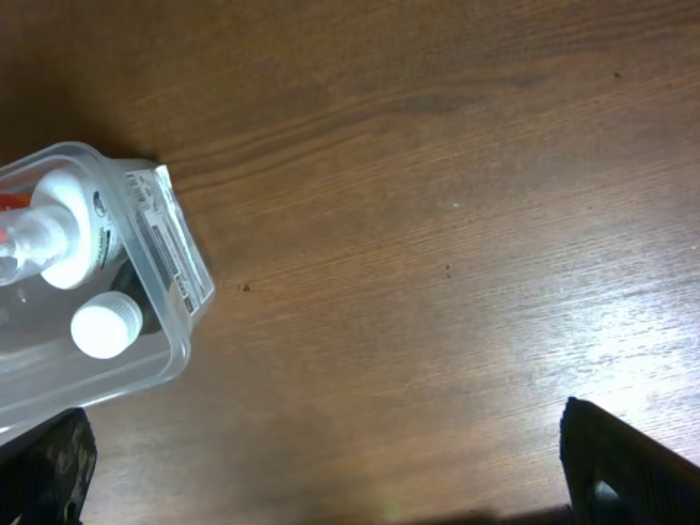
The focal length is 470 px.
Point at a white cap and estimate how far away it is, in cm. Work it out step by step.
Pixel: (105, 327)
Edges: (79, 347), (134, 302)
Size in the image = √((134 - 79)² + (347 - 302)²) = 71 px
Physical size ≈ 3.5 cm
Depth = focal length · physical size / size in the image = 470 · 3.5 / 71 = 23.2 cm
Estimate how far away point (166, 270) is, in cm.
25.7
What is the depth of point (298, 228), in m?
0.327
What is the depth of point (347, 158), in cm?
31.2
